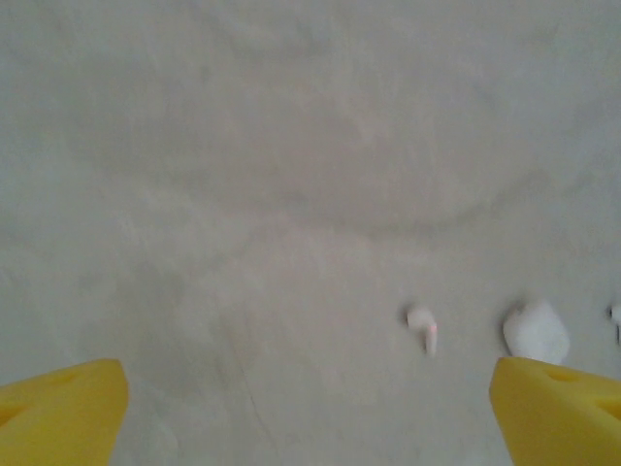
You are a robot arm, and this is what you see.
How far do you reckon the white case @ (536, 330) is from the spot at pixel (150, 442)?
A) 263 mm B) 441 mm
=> A
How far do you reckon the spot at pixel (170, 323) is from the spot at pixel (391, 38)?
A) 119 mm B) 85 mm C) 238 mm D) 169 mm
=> C
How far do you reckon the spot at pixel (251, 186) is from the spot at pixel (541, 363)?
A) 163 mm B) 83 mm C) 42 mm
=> A
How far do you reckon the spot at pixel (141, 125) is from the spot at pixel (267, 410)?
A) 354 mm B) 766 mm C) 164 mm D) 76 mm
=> C
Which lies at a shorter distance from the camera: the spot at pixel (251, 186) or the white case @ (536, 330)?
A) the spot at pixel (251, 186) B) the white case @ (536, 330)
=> A
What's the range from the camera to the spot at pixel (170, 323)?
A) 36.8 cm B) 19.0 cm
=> B
